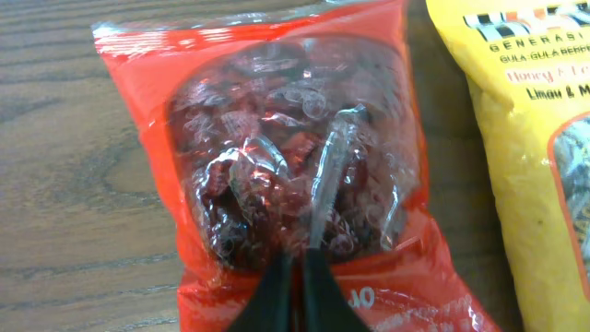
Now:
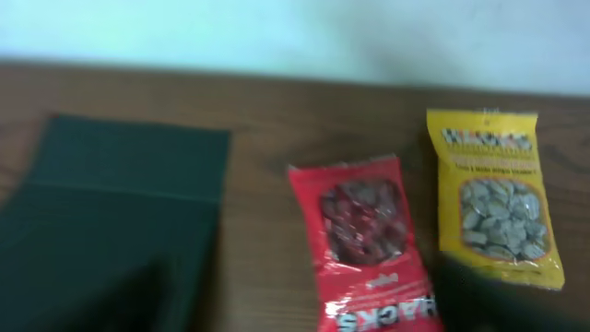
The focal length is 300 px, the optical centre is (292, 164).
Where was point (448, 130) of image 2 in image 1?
[482, 17]
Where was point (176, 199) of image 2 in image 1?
out of view
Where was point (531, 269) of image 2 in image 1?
out of view
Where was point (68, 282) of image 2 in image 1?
out of view
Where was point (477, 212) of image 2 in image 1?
out of view
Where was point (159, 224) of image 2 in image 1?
out of view
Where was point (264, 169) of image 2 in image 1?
[67, 194]
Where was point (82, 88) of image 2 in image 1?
out of view
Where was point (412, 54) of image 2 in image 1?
out of view
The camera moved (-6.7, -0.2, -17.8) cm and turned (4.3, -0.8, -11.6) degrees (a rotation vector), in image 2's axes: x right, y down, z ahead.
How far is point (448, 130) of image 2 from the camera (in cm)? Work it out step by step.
Same point in image 1: (482, 17)
Lens distortion: small
Corrected for the turn = (482, 17) rotated by (-4.3, 0.8, 11.6) degrees = (505, 83)
Shift in x = 505 − 448 = 57 px
Pixels from centre = 505 − 292 = 213 px
Depth = (focal length × move right − pixels from centre × move ahead) / shift = (300 × (-6.7) − 213 × (-17.8)) / 57 = (-2010 − (-3791.4)) / 57 = 1781.4 / 57 = 31.3 cm
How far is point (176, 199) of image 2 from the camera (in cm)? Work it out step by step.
Same point in image 1: out of view, so can't triangulate
Depth by eye ≈ 28.9 cm
